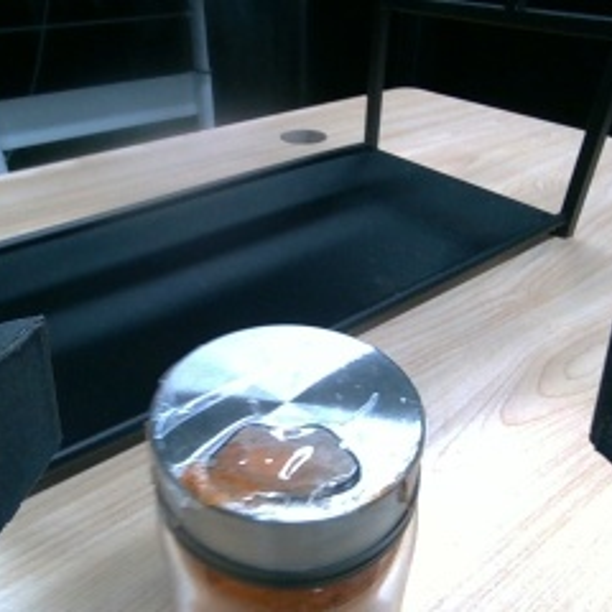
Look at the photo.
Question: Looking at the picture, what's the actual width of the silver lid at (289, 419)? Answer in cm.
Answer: 4.4 centimetres

